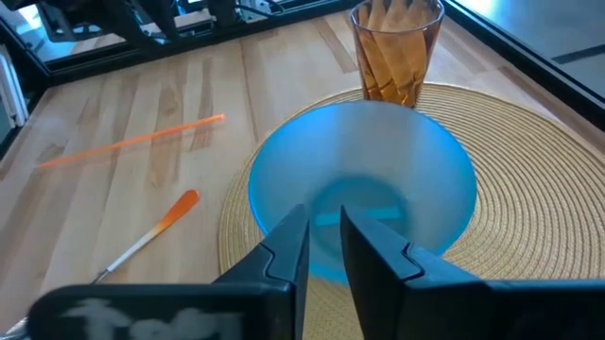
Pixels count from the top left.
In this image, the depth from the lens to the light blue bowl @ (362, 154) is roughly 314 mm.
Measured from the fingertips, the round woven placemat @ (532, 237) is 234 mm away.
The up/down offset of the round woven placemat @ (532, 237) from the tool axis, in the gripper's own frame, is 86 mm down.
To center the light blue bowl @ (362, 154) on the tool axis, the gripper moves 51 mm right and 41 mm down.
